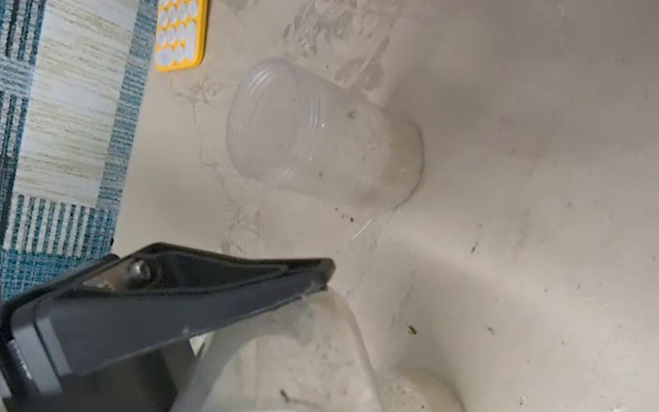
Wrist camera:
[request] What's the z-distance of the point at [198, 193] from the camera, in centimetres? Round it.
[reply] Roughly 57 cm from the viewpoint.
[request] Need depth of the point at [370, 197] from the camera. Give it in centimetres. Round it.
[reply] Maybe 38 cm.
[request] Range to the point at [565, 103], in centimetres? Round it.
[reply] The depth is 35 cm.
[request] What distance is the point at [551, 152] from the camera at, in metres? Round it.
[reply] 0.35 m from the camera.
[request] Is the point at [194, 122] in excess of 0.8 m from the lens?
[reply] no
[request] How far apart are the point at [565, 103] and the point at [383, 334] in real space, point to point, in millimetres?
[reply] Just about 173 mm.
